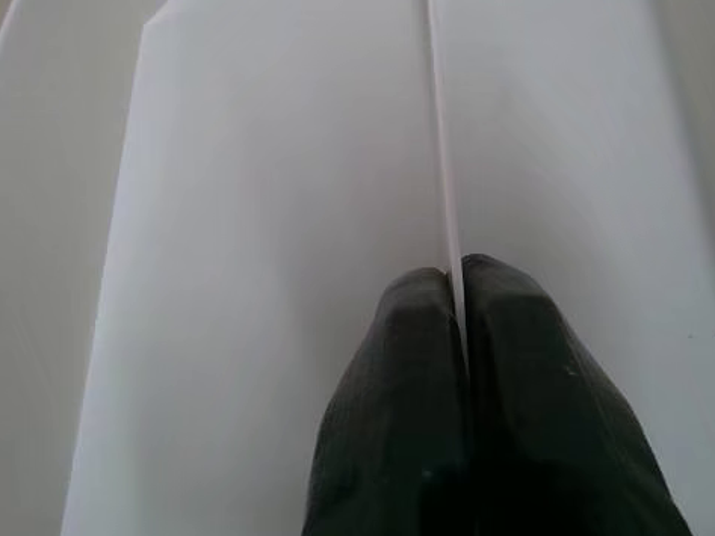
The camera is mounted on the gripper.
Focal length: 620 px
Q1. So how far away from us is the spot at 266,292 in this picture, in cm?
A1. Close to 13.1 cm.

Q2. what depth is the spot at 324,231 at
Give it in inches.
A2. Approximately 5.1 in.

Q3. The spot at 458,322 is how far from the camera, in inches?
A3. I'd estimate 3.0 in.

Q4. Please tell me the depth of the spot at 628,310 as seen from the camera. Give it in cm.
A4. It's roughly 10.7 cm from the lens.

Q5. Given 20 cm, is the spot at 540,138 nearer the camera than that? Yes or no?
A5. Yes.

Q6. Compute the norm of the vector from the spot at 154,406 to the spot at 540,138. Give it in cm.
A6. Around 9.6 cm.

